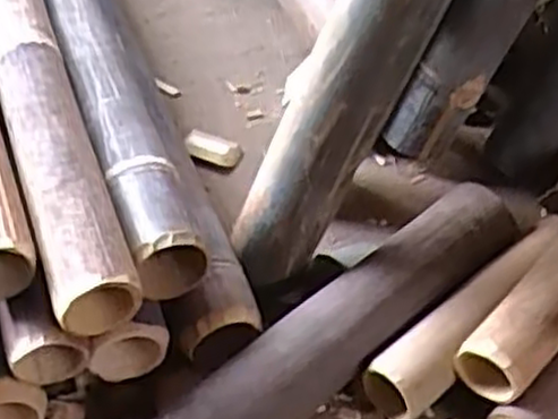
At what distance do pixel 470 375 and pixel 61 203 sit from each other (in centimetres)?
32.5

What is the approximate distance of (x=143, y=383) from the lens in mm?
676

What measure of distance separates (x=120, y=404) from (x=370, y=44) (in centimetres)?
34.3

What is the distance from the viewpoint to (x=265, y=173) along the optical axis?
0.675 meters

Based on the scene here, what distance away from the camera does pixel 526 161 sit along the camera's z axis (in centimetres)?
81.7

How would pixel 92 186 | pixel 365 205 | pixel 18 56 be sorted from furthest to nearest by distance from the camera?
pixel 365 205
pixel 18 56
pixel 92 186

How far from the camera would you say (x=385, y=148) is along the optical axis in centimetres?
85.2

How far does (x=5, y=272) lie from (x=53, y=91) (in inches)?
6.65

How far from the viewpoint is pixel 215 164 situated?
848 millimetres

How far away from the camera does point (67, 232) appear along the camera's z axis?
0.574 m

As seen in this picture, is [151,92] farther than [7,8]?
Yes

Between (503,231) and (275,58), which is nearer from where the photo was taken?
(503,231)

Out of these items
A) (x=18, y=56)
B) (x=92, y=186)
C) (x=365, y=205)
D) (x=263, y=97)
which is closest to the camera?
(x=92, y=186)

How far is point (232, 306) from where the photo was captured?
647 mm

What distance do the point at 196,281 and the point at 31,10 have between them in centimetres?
29.0

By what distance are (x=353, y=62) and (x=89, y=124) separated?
233 mm

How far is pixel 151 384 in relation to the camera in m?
0.677

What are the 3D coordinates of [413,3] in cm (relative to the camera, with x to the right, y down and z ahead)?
(8.7, -13.3, 54.8)

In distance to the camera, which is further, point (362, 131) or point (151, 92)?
point (151, 92)

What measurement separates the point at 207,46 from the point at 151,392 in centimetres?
45.7

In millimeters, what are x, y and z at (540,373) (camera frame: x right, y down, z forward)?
(197, 123, 624)

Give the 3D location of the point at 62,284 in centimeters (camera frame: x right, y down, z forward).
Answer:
(-13.8, 4.8, 54.7)

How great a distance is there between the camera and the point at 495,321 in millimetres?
630
